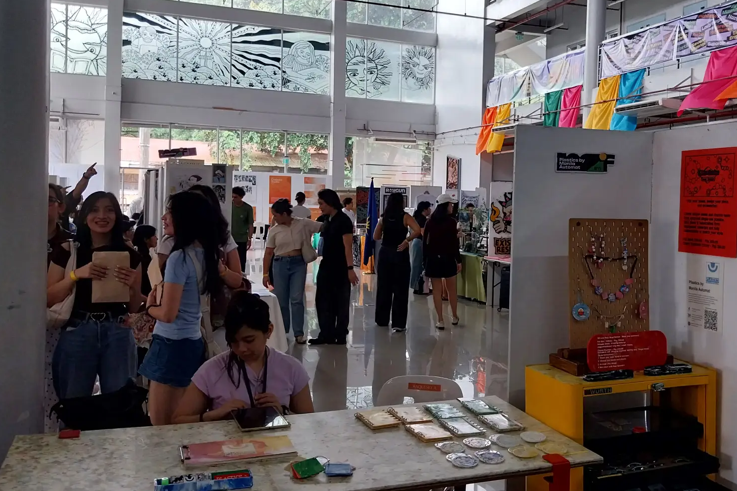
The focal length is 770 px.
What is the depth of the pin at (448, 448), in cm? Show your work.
Opposite edges: (437, 448), (462, 445)
True size: about 8.5 cm
Size in the image = sqrt((462 - 437)^2 + (448 - 445)^2) = 25 px
Distance from the camera = focal length * true size / size in the image = 770 * 8.5 / 25 = 261.8 cm
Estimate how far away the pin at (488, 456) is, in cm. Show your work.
Opposite edges: (475, 455), (503, 455)
True size: about 9.1 cm
Size in the image = 503 - 475 = 28 px
Distance from the camera = focal length * true size / size in the image = 770 * 9.1 / 28 = 250.2 cm
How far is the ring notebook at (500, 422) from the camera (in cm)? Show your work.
Opposite edges: (478, 416), (523, 428)
True size: about 17.2 cm
Size in the image = sqrt((523 - 478)^2 + (428 - 416)^2) = 47 px
Distance from the camera = focal length * true size / size in the image = 770 * 17.2 / 47 = 281.8 cm
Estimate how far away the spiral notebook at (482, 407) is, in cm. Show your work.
Opposite edges: (459, 400), (499, 413)
True size: about 16.8 cm
Size in the image = sqrt((499 - 459)^2 + (413 - 400)^2) = 42 px
Distance from the camera = focal length * true size / size in the image = 770 * 16.8 / 42 = 308.0 cm
